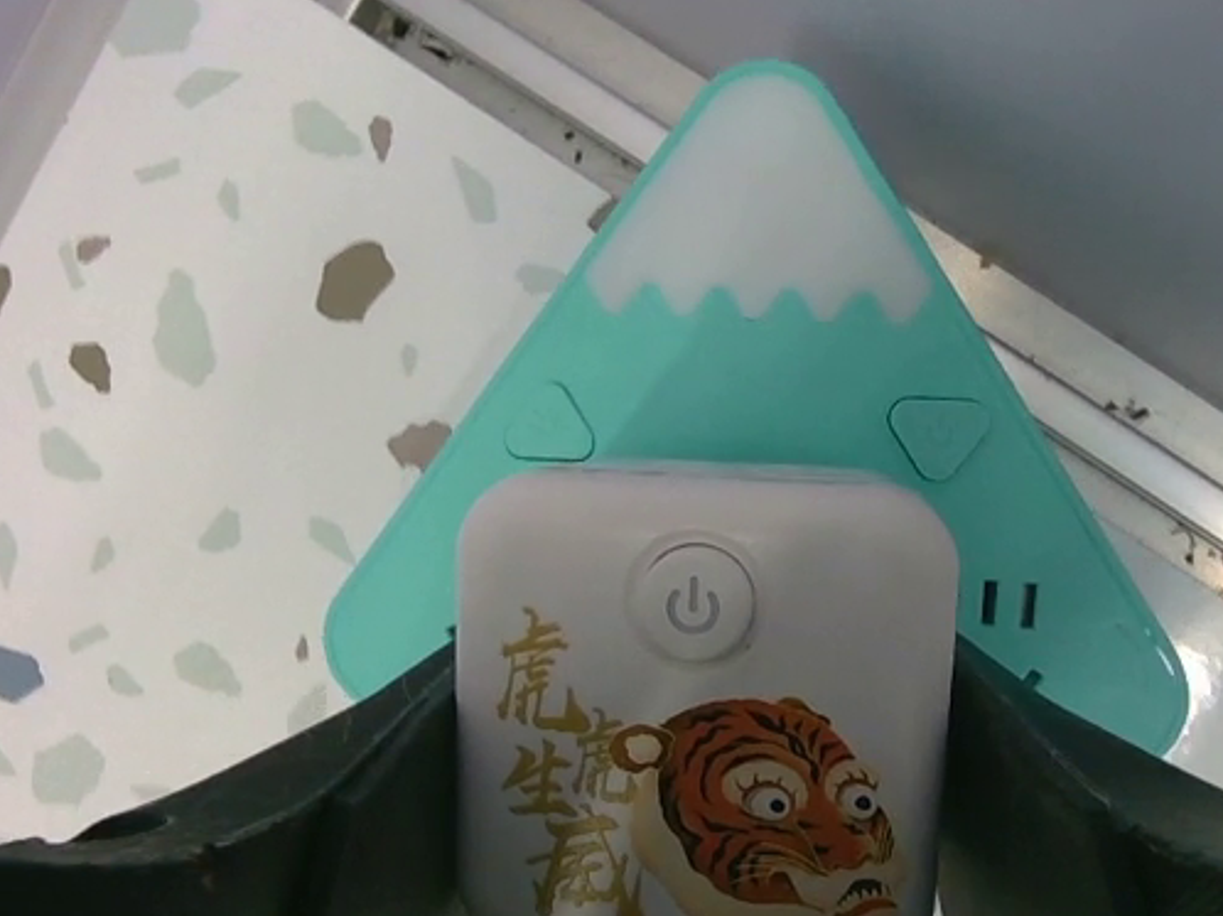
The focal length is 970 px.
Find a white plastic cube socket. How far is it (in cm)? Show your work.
Pixel: (703, 659)
Edges: (460, 701), (943, 729)
Apparent size = √((943 - 460)² + (729 - 701)²) = 484 px
Actual size ≈ 5.1 cm
Distance from the camera = focal length × actual size / apparent size = 970 × 5.1 / 484 = 10.2 cm
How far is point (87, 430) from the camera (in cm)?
21.4
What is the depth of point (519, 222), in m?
0.198
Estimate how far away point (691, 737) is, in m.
0.101
